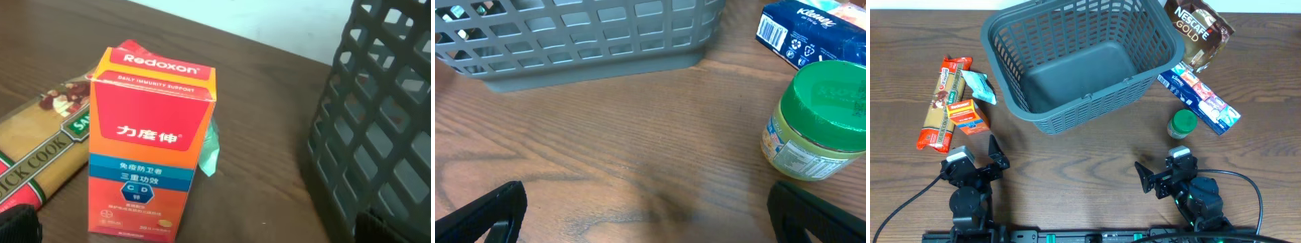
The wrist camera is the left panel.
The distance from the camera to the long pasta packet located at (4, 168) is twenty-five centimetres.
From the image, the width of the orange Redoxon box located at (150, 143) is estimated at seven centimetres.
